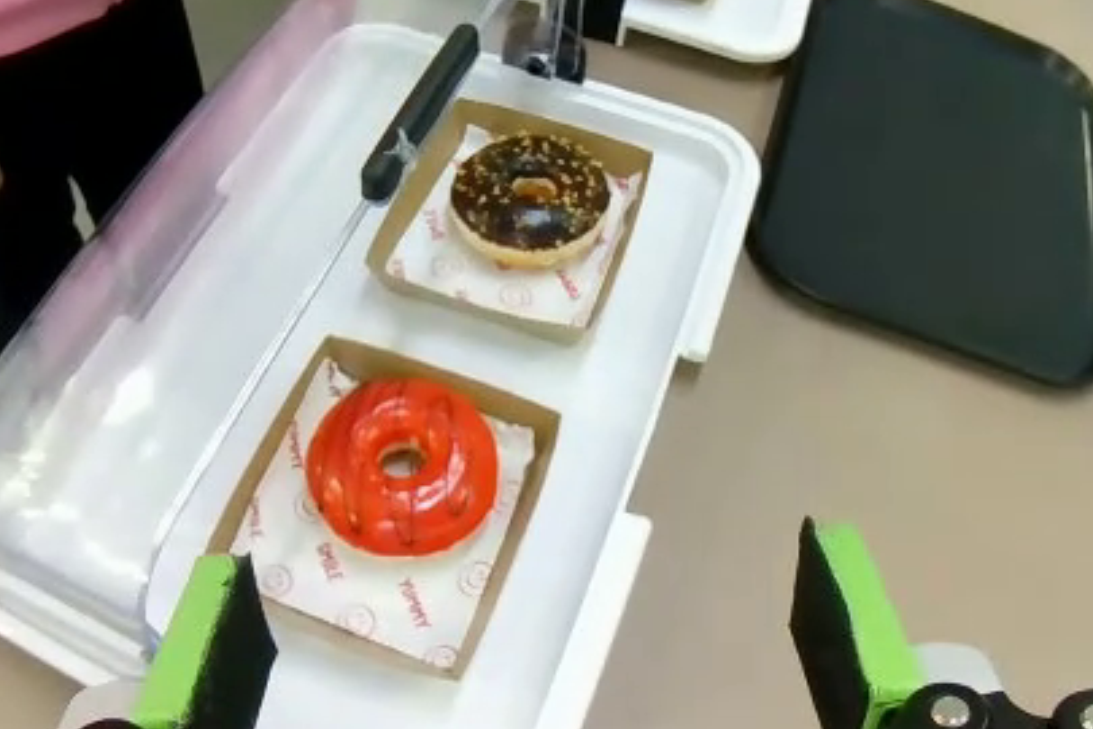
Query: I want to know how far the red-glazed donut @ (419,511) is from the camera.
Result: It's roughly 44.4cm from the lens.
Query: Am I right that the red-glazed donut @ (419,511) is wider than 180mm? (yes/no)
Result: no
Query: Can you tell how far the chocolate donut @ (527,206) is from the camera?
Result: About 55.7cm.
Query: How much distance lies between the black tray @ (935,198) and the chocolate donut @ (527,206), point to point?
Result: I'd say 28.8cm.
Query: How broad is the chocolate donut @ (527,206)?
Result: Looks like 9.1cm.
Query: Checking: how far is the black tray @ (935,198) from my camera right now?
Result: About 60.9cm from the camera.
